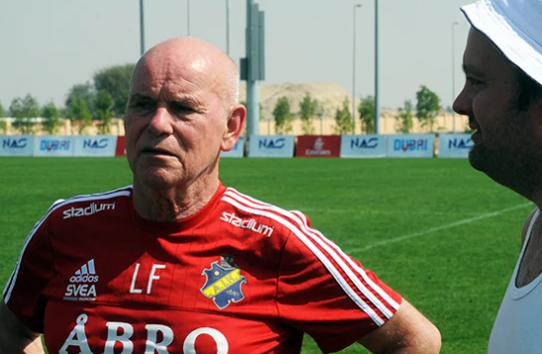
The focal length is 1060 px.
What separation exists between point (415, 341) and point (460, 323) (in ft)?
18.7

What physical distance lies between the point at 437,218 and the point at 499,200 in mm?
3805

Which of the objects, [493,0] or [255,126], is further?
[255,126]

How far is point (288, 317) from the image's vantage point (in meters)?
3.11

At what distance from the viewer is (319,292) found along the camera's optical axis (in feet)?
10.2

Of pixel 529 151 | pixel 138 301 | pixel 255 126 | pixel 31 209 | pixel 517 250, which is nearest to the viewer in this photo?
pixel 529 151

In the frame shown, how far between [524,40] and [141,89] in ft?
4.29

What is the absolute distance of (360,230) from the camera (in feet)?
50.6

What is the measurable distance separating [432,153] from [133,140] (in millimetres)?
39424

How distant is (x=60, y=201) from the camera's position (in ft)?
11.2

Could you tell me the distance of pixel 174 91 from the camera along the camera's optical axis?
3.15 metres

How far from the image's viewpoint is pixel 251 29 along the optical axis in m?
43.5

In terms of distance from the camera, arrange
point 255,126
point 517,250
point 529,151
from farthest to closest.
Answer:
point 255,126 → point 517,250 → point 529,151

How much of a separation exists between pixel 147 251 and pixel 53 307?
35 centimetres

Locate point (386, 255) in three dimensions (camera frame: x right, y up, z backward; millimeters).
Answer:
(1412, -954, -12817)

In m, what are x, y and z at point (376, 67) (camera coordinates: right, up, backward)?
(5.68, 5.89, -56.86)

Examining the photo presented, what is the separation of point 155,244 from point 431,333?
88 centimetres

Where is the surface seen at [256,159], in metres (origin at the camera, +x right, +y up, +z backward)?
(-0.57, 0.68, -40.37)

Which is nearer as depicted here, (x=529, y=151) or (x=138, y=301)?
(x=529, y=151)

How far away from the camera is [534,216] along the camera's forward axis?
105 inches

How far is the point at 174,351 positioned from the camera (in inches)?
119

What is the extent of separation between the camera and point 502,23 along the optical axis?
230 centimetres
